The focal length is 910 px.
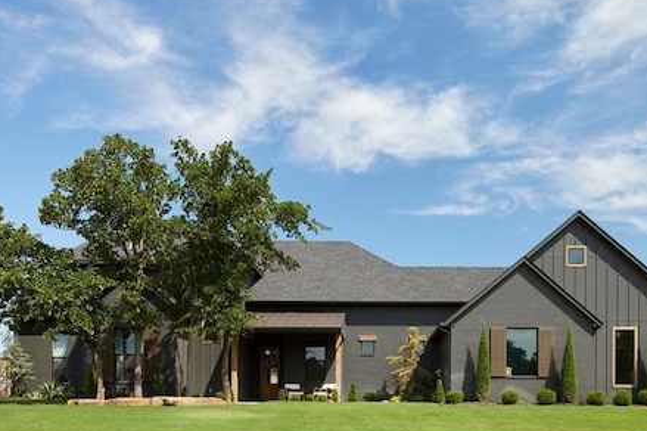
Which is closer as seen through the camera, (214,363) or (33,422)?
(33,422)

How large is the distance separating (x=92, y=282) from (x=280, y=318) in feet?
25.5

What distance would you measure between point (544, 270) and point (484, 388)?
5496mm

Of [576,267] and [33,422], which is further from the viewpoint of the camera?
[576,267]

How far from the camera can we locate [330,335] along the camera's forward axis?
3625 cm

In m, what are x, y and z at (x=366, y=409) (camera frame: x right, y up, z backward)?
(1.27, -5.73, -26.88)

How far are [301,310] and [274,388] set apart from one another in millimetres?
3332

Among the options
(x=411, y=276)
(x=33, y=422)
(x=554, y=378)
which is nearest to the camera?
(x=33, y=422)

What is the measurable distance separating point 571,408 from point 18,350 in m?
21.6

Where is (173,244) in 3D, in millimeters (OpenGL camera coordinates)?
(-5219, -1004, -32069)

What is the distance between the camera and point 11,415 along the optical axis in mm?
25155

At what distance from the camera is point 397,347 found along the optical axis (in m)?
36.0

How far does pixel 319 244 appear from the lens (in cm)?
4078

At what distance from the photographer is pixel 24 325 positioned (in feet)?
112

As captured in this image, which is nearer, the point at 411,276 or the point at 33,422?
the point at 33,422

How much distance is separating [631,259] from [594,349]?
3.85 metres

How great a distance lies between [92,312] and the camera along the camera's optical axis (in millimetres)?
31779

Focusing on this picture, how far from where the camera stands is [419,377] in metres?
35.0

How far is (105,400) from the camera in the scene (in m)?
30.4

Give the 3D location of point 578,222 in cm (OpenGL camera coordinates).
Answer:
(971, -25, -3426)

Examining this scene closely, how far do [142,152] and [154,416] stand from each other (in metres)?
10.1

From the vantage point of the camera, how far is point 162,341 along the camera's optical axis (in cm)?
3587

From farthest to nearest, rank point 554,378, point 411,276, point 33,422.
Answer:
point 411,276 → point 554,378 → point 33,422
